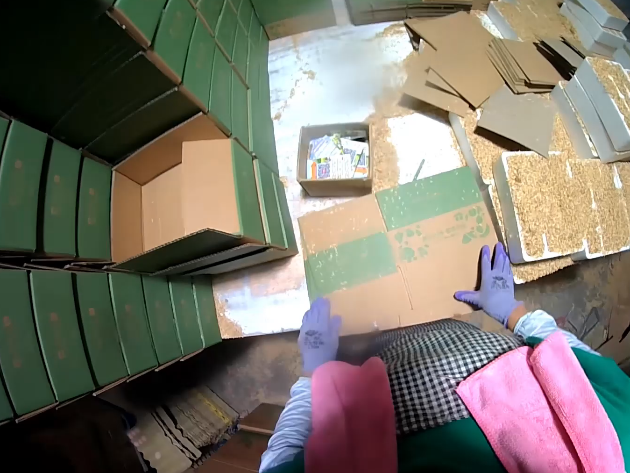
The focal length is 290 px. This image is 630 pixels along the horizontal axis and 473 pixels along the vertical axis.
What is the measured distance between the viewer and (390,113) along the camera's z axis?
2.359 ft

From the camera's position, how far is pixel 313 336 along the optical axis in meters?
0.56

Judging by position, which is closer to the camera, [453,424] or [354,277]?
[453,424]

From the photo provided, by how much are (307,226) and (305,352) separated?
0.28 meters

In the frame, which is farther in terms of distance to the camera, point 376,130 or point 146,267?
point 376,130

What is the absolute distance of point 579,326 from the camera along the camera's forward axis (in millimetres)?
1093

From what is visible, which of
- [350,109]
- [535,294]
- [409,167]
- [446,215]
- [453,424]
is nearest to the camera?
[453,424]

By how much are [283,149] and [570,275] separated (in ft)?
5.57

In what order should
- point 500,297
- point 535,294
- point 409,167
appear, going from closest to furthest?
point 500,297 < point 409,167 < point 535,294

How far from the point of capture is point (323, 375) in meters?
0.32

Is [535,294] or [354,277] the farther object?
[535,294]

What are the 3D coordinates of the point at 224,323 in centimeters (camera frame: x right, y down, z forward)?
(-25.5, 23.7, 74.1)

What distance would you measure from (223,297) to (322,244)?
1.077 feet

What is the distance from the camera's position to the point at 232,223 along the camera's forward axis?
454mm

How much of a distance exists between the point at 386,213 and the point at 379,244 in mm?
71

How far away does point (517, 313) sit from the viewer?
41.9 centimetres

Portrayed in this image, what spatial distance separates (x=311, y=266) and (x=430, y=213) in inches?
11.59

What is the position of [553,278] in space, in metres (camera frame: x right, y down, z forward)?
(1.335, 0.244, 1.195)

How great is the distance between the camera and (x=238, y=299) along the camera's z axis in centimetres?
74.4

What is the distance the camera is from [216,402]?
1430mm

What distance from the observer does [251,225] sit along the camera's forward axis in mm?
494

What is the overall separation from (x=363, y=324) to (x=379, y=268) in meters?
0.13

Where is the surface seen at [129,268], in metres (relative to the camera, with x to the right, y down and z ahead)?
(-0.403, 0.066, 0.522)
